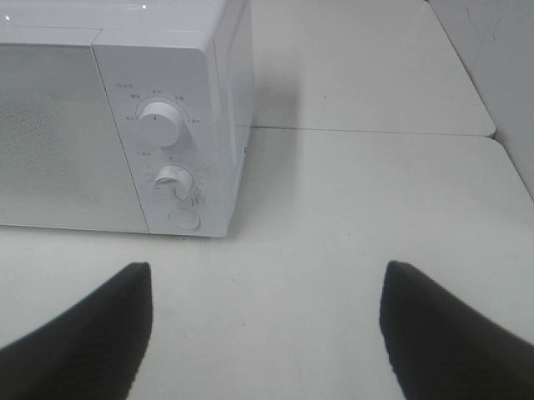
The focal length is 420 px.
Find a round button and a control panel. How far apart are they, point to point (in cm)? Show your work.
Round button: at (184, 220), depth ≈ 47.2 cm
Control panel: at (188, 87), depth ≈ 35.4 cm
Difference across the image ≈ 12.6 cm
Depth difference = 47.2 - 35.4 = 11.8 cm
Straight-line distance = sqrt(difference across the image^2 + depth difference^2) = sqrt(12.6^2 + 11.8^2) = 17.3 cm
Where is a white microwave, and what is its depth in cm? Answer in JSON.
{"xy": [118, 92], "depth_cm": 36.3}
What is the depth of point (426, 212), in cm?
53.6
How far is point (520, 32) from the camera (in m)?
0.61
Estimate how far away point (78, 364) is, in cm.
7.5
